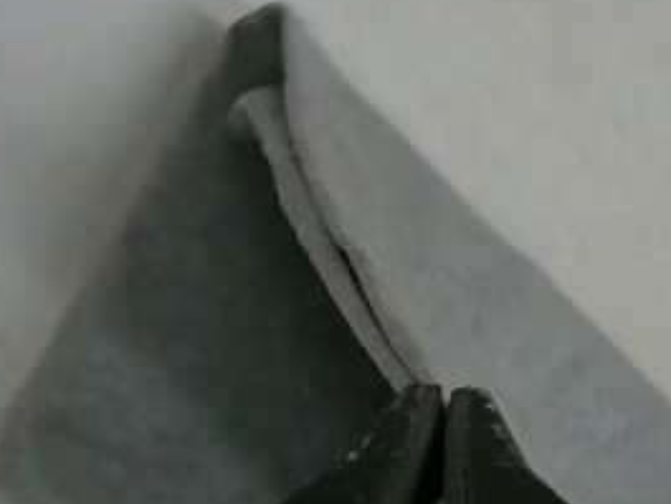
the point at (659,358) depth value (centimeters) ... 43.4
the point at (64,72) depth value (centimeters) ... 25.2
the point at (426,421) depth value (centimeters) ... 12.3
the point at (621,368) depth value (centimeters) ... 40.5
